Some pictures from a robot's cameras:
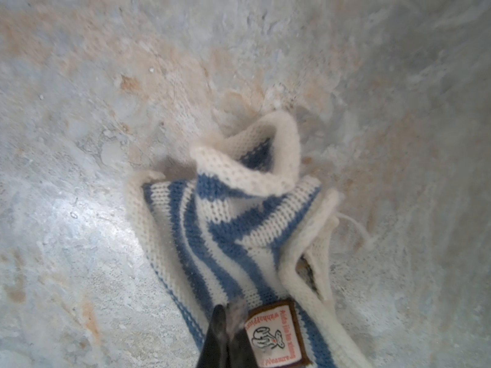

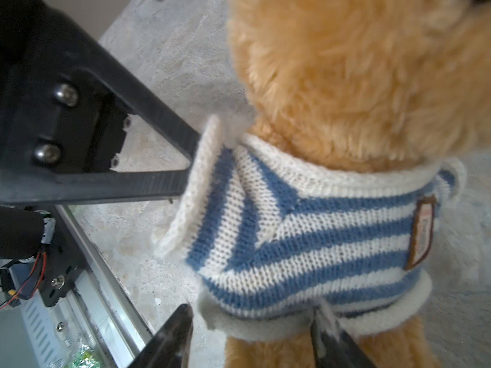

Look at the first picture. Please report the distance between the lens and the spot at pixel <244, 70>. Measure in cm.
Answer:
10.1
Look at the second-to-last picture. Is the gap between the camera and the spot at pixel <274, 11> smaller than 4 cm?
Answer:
No.
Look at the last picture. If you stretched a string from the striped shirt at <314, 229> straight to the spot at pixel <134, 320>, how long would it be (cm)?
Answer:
24.5
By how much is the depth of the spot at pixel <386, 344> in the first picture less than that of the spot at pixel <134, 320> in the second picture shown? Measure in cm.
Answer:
8.6
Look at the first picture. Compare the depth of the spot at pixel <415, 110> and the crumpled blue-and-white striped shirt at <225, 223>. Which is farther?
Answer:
spot at pixel <415, 110>
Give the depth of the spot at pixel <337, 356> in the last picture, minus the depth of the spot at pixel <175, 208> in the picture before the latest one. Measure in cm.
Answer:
-2.7
